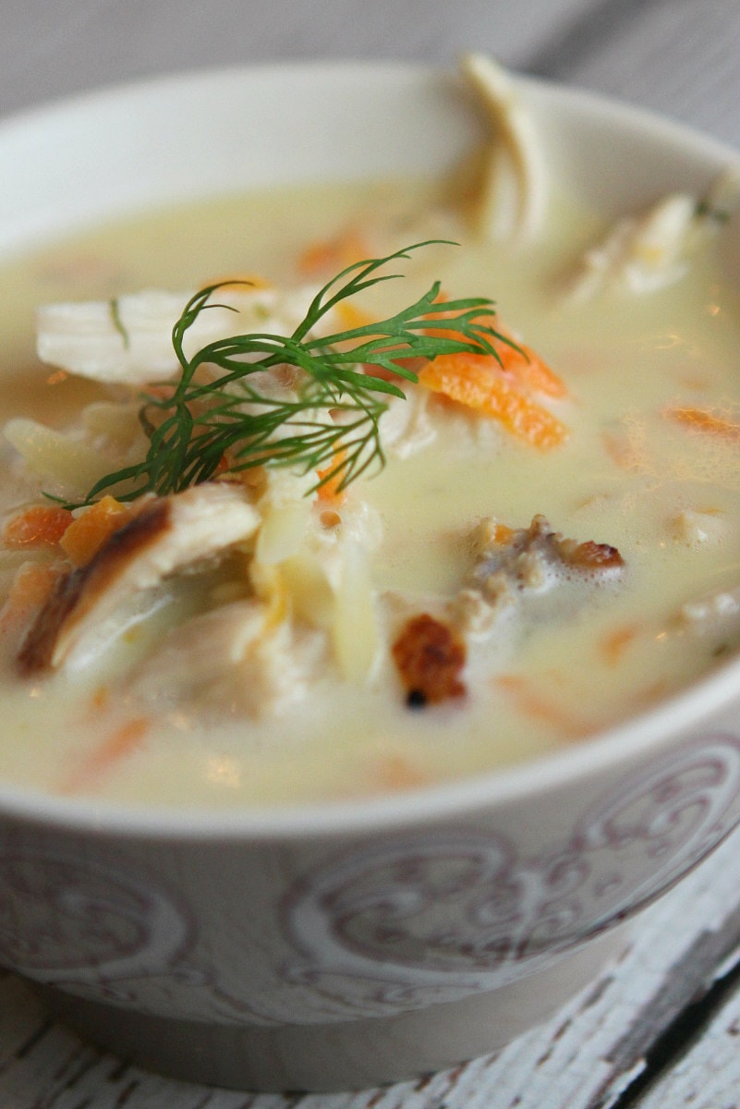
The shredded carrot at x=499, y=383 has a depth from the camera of 273 millimeters.
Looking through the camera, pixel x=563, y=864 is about 217 millimeters away.
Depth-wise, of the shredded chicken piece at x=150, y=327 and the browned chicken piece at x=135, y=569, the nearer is the browned chicken piece.
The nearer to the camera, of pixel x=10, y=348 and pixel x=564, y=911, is pixel x=564, y=911.
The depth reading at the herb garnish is 250 millimeters.
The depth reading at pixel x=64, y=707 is 238 millimeters.
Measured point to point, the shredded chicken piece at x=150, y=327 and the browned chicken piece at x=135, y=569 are 67 millimeters apart.
